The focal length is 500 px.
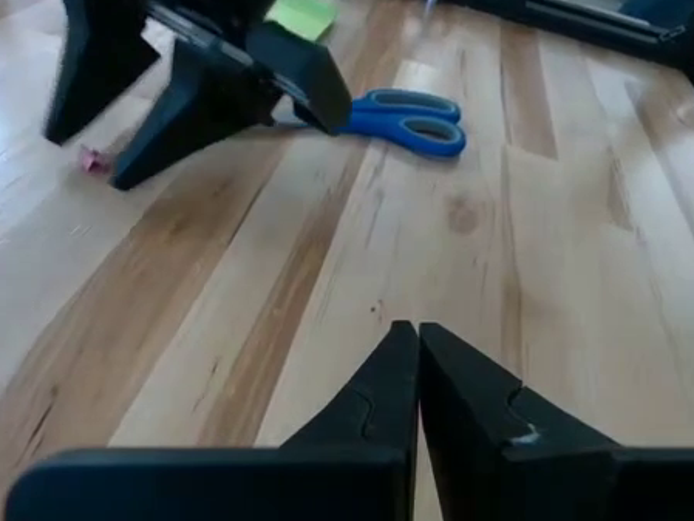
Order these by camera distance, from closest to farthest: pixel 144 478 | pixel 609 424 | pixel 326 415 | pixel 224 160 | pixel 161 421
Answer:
1. pixel 144 478
2. pixel 326 415
3. pixel 161 421
4. pixel 609 424
5. pixel 224 160

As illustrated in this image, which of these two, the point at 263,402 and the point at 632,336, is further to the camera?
the point at 632,336

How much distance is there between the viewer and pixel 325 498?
0.04m

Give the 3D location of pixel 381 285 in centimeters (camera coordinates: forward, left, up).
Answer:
(23.7, -1.6, -1.2)

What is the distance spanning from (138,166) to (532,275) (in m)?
0.21

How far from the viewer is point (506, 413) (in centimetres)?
6.5

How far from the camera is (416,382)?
0.08 m

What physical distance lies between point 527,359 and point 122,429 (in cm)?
16.3

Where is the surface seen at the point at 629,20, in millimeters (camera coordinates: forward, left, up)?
(588, -348, 295)

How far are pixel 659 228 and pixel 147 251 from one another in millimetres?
305

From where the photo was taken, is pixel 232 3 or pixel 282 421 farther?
pixel 232 3

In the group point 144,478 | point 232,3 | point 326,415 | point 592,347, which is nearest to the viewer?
point 144,478

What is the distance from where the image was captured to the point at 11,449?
0.530 ft

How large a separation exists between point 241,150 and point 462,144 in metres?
0.14

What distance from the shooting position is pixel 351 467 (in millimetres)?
35

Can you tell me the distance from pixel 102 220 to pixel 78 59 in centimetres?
7.8

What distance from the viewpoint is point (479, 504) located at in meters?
0.07

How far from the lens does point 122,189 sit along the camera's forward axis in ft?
0.83

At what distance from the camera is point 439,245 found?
26.4 centimetres

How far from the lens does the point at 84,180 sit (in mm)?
255

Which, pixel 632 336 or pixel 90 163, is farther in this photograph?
pixel 90 163

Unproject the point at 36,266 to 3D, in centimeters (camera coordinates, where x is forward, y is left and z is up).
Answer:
(21.3, 12.7, -0.3)

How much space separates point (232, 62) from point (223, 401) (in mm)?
173
